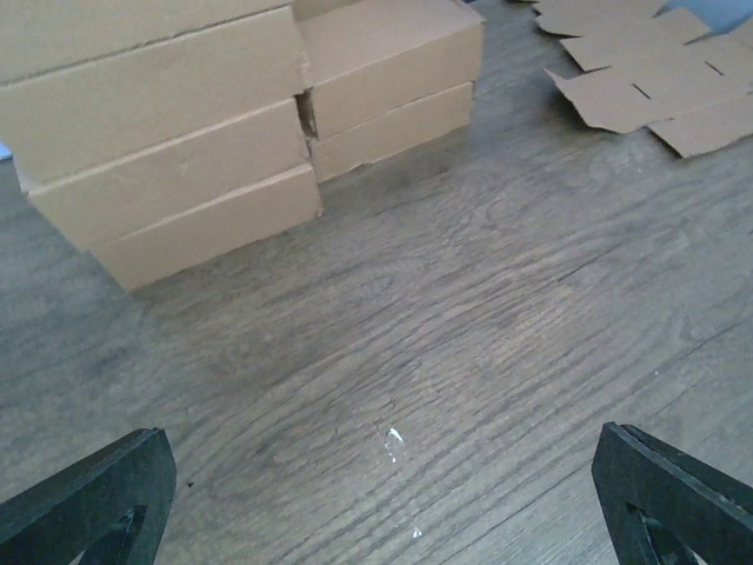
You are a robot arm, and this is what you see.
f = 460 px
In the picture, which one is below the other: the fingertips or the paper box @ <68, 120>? the fingertips
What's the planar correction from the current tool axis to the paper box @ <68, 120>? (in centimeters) left by 18.0, then up by 4.8
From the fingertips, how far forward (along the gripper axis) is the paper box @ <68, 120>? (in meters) 0.205
